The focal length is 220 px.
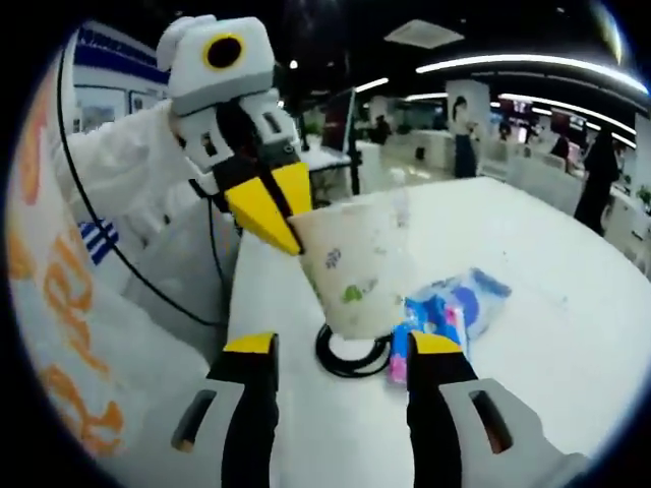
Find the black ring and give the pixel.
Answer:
(346,355)

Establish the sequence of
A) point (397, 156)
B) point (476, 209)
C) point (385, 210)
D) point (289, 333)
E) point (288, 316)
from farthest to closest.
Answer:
point (397, 156)
point (476, 209)
point (288, 316)
point (289, 333)
point (385, 210)

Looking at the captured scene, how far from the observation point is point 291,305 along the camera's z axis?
1.169 feet

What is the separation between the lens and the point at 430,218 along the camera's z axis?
1.912 ft

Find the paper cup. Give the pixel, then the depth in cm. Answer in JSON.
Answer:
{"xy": [358, 266], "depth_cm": 10.0}

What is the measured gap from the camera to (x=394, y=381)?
220mm

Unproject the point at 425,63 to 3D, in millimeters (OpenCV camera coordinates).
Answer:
(1901, -3775, 3221)

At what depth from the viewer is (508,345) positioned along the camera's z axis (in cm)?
21.6

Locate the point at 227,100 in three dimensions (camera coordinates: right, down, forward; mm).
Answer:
(-81, -101, 119)

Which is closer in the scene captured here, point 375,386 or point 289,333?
point 375,386

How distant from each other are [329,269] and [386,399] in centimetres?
21.1

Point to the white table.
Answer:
(529, 305)

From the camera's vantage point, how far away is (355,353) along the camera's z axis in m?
0.264

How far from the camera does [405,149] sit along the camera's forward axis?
14.086 feet

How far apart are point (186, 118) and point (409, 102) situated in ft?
16.458

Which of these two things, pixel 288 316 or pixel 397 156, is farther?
pixel 397 156

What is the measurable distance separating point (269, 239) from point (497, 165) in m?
2.969

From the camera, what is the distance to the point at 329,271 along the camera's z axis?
0.347ft

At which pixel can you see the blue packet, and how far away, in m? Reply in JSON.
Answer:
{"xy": [448, 316], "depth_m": 0.265}

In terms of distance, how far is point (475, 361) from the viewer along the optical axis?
0.703 ft

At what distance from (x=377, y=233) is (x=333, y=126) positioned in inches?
29.57
